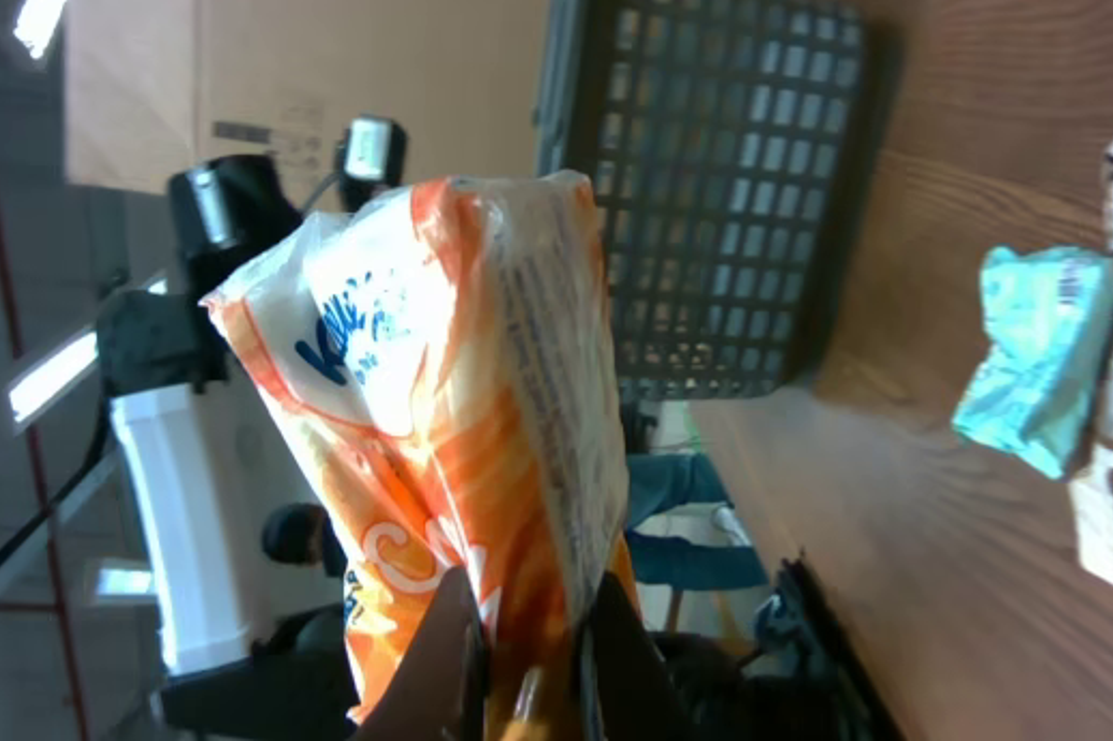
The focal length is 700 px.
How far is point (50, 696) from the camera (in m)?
3.576
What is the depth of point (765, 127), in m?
0.553
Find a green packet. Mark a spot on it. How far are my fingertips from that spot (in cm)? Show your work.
Where the fingertips would meet: pixel (555, 607), depth ≈ 9.5 cm
Green packet: pixel (1047, 288), depth ≈ 37.1 cm
Ahead = object depth - fingertip depth = 37.1 - 9.5 = 27.6 cm
Right of the fingertips ≈ 26.3 cm
Down from the fingertips ≈ -6.8 cm
Total distance = √(ahead² + right² + down²) = √(27.6² + 26.3² + (-6.8)²) = 38.7 cm
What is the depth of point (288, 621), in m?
0.479
